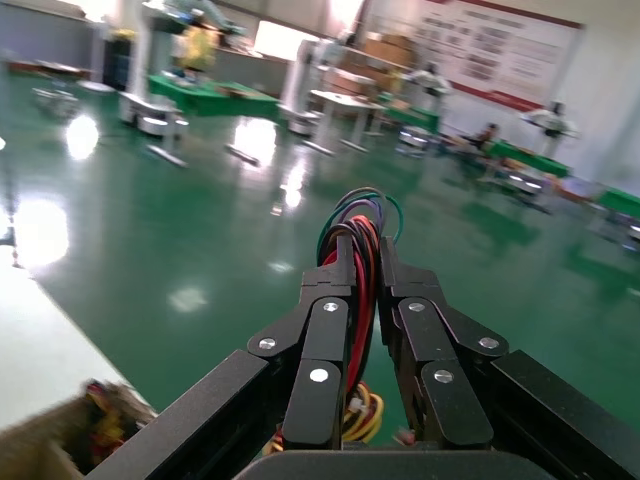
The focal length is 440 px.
- Need the farther of the point at <124, 254> and the point at <215, 202> from the camera.
= point at <215, 202>
- In this image, which is closer: the point at <551, 159> or the point at <48, 444>?
= point at <48, 444>
- Is the gap between the camera and the point at <318, 194> smaller than 30 feet? Write 1 for yes and 0 for no.
= 1
